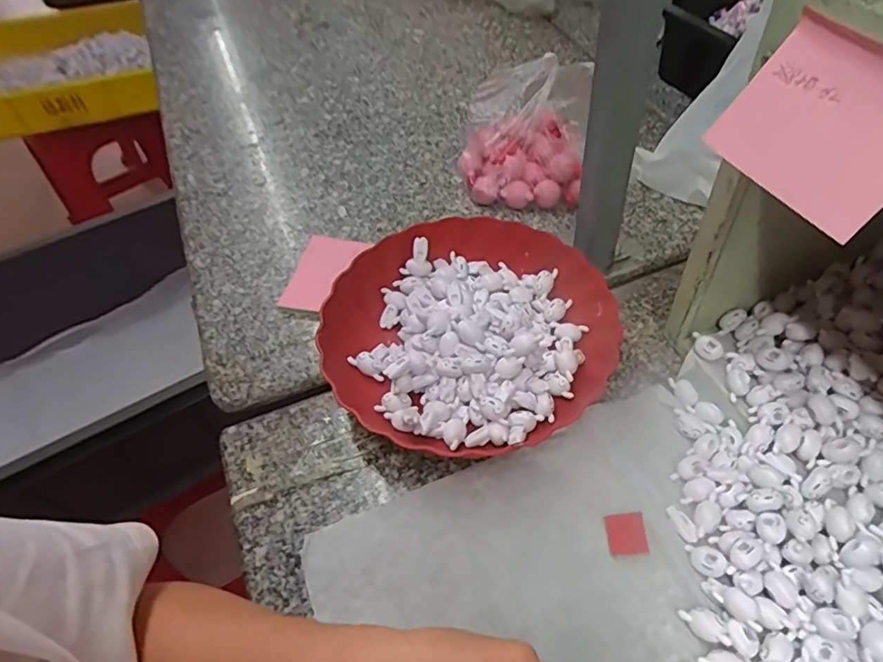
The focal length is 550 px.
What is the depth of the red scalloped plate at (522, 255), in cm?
48.1
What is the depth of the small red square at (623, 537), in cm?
39.7
